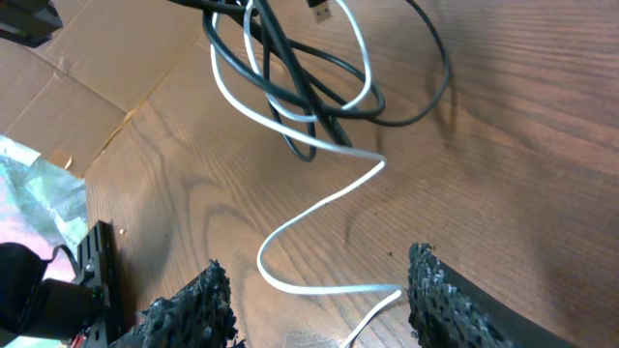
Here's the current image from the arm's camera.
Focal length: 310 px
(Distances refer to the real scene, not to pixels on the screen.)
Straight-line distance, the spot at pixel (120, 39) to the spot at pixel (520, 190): 0.877 metres.
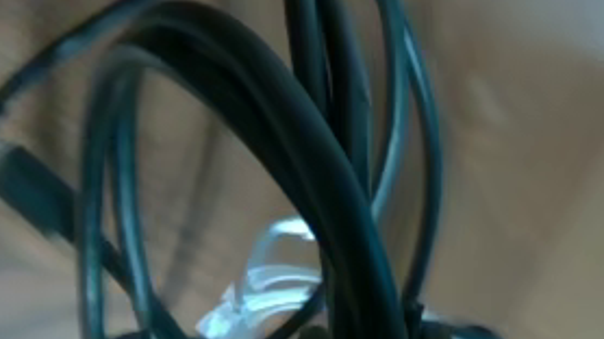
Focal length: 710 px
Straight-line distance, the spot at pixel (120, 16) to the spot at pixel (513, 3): 0.351 metres.
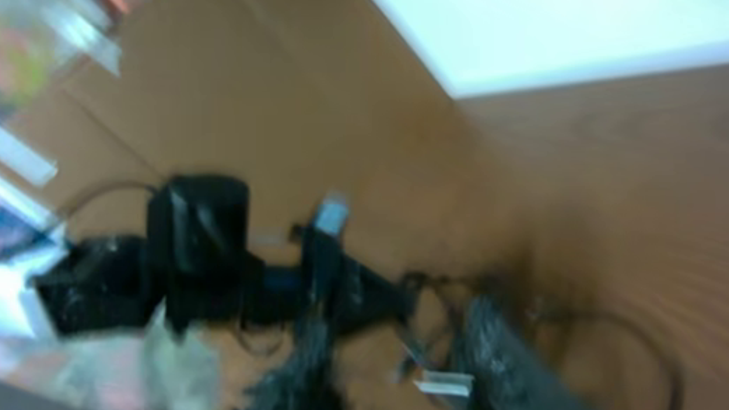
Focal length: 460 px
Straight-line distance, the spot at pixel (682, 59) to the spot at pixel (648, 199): 0.241 metres.
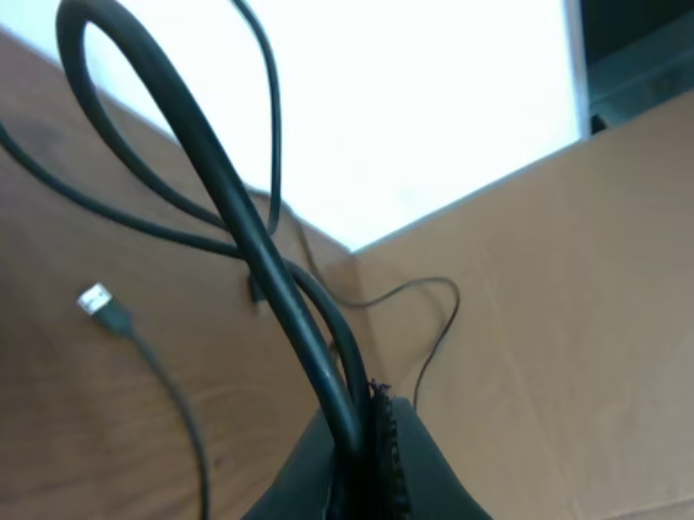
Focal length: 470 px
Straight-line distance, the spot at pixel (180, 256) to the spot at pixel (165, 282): 0.033 metres.
